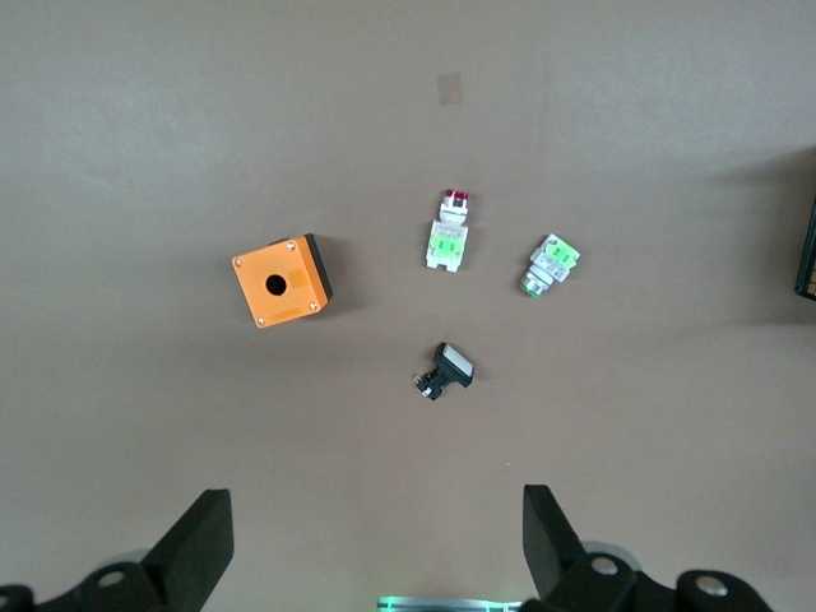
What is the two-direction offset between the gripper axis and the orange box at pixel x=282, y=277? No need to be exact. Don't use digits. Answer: left twelve centimetres / up seven centimetres
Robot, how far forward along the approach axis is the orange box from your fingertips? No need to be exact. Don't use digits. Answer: thirty-four centimetres
